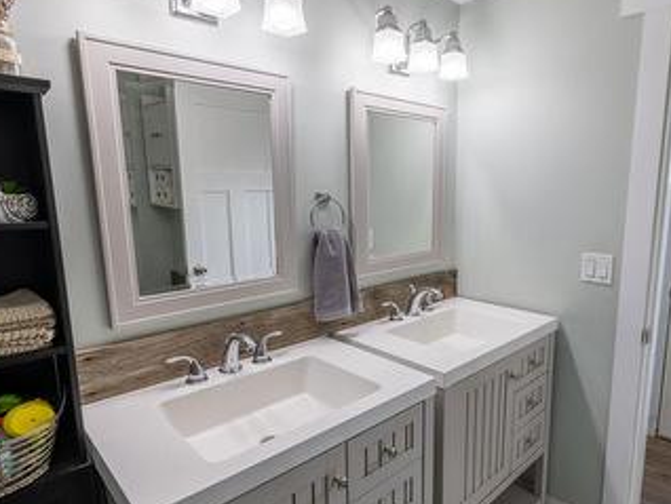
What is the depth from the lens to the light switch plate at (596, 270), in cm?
168.3
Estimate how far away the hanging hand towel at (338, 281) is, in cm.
153.8
